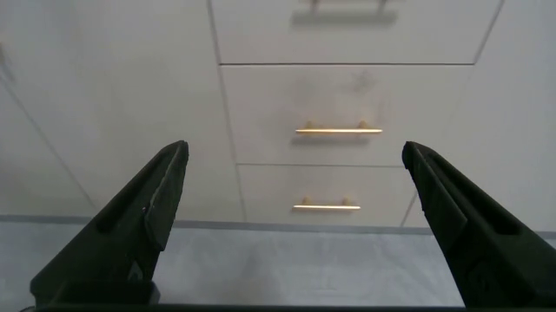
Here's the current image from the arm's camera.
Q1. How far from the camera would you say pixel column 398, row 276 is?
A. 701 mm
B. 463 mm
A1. A.

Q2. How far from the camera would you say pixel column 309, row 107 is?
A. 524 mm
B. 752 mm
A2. A.

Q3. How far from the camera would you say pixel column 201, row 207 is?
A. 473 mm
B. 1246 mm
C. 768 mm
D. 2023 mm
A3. C.

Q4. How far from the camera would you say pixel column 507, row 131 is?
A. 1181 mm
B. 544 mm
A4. B.

